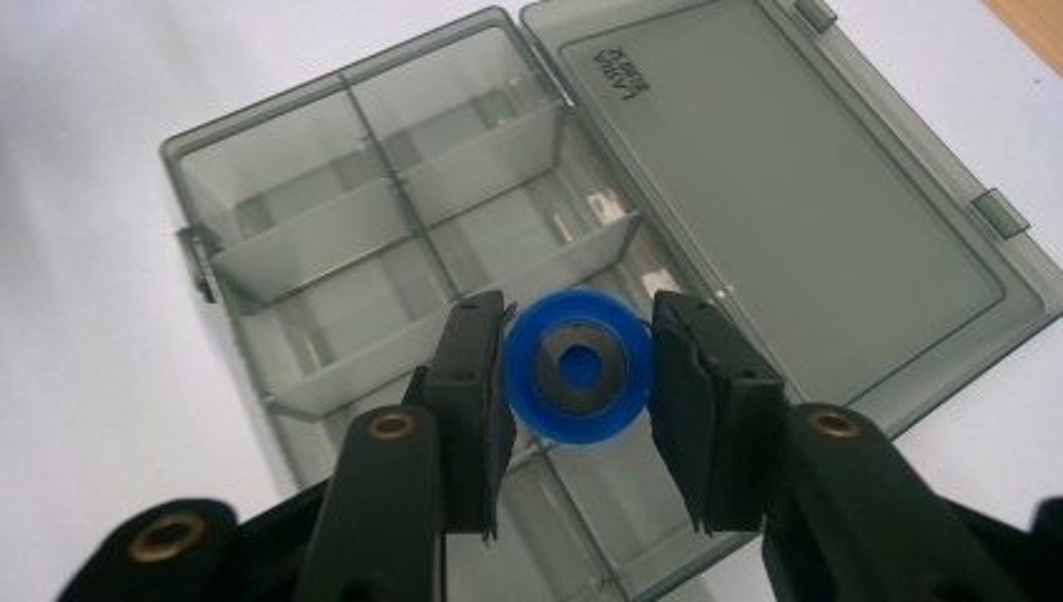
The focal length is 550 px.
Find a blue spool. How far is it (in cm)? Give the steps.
Position in the image: (572, 309)
Edges: (577, 292), (577, 442)
Apparent size = 442 - 292 = 150 px
Actual size ≈ 2.5 cm
Distance = focal length * actual size / apparent size = 550 * 2.5 / 150 = 9.2 cm
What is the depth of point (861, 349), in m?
0.202
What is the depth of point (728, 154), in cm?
22.7
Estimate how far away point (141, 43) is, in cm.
24.4
